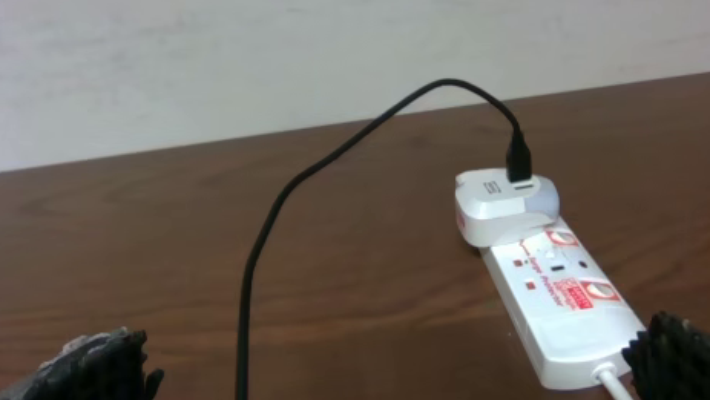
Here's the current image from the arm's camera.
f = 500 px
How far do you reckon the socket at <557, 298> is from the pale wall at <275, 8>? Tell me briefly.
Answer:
Just about 0.430 meters.
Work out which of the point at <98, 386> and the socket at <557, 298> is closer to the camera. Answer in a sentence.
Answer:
The point at <98, 386> is closer.
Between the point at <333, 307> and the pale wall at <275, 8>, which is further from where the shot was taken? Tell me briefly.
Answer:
The pale wall at <275, 8>, by depth.
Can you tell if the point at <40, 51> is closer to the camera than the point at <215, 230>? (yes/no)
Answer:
no
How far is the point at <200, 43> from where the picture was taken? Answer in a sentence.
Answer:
It's 0.568 meters away.
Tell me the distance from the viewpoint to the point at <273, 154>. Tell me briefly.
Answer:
0.575 meters.
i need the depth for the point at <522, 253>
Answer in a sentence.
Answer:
That's 0.336 meters.
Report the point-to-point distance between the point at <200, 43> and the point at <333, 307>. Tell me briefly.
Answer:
Best guess: 0.370 meters.
